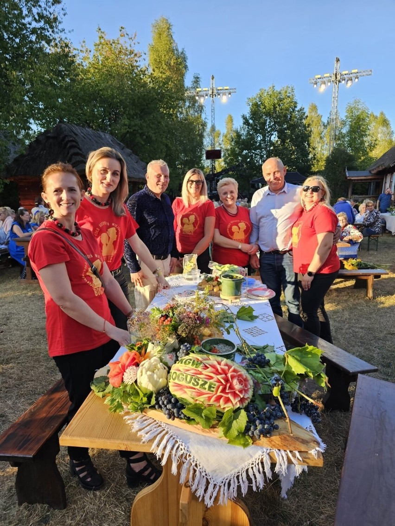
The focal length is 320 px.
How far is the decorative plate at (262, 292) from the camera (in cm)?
287.3
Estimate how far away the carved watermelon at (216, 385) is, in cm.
117.1
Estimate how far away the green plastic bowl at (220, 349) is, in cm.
158.4
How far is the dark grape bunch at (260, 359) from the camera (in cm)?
143.1
